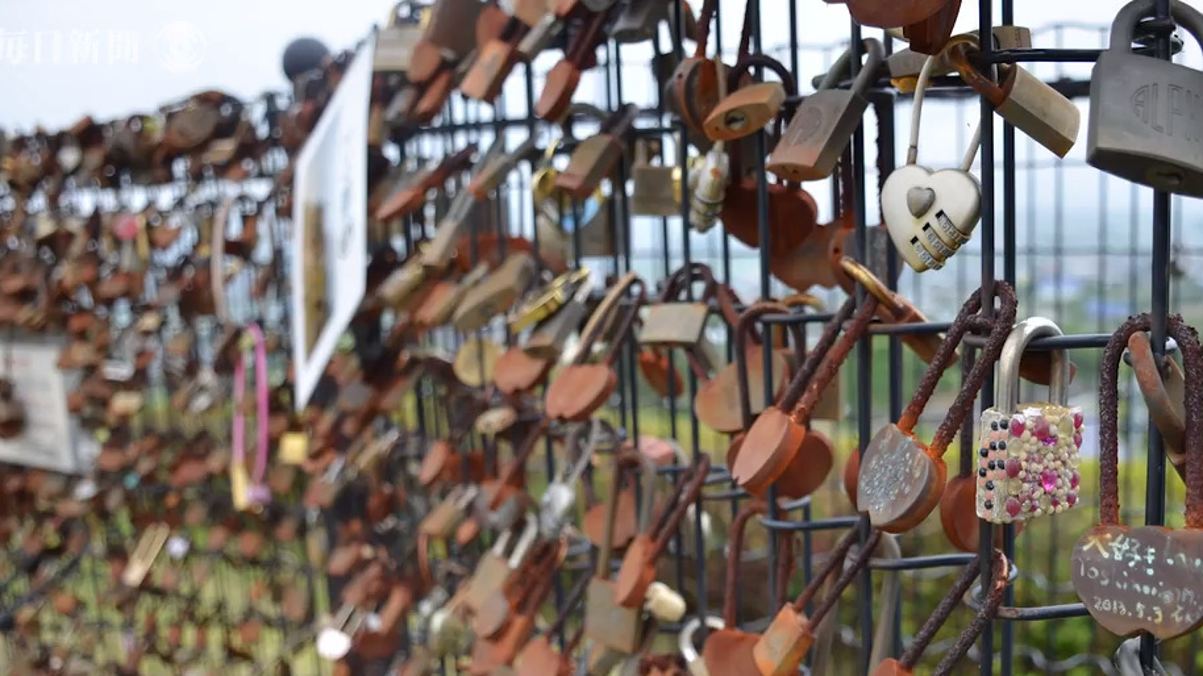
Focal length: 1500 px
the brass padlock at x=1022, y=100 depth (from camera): 47.6 cm
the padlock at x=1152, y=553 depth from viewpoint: 43.8 cm
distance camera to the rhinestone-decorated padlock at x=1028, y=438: 45.1 cm
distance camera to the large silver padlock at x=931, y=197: 49.5 cm
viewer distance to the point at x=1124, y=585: 44.3 cm
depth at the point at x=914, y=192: 49.8 cm
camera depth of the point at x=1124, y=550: 44.4 cm
